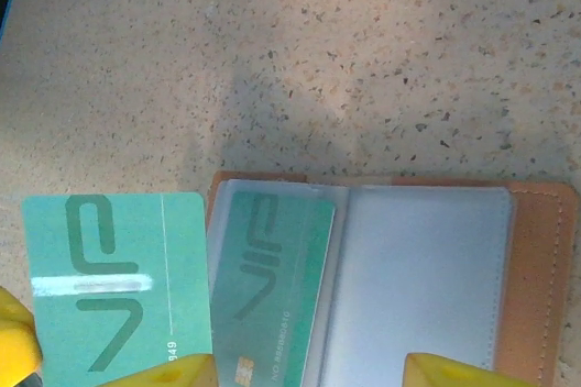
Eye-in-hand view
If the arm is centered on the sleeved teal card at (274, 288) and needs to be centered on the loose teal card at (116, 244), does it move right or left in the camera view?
Left
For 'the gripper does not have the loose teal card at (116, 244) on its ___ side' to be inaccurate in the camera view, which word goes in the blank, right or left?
Left
